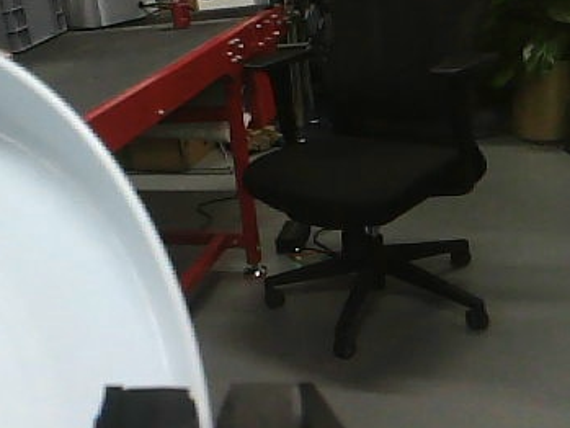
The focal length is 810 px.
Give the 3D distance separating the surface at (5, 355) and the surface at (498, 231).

approx 256.4 centimeters

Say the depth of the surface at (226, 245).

I'd say 246.4 centimeters.

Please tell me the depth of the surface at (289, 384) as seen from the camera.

The depth is 11.0 centimeters.

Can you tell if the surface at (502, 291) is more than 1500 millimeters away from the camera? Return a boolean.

True

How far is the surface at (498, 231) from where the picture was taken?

About 262.0 centimeters from the camera.

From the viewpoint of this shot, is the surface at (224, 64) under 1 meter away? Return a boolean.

False

